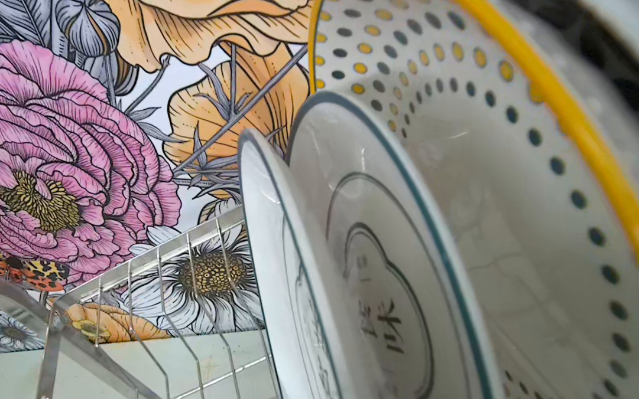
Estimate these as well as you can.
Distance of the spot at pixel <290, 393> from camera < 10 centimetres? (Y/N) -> N.
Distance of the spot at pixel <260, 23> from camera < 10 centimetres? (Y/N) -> N.
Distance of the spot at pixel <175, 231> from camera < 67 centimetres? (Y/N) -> Y.
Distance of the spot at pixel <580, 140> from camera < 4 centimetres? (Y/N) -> N.
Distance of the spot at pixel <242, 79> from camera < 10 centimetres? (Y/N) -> N.
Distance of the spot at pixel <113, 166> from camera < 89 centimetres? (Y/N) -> Y.
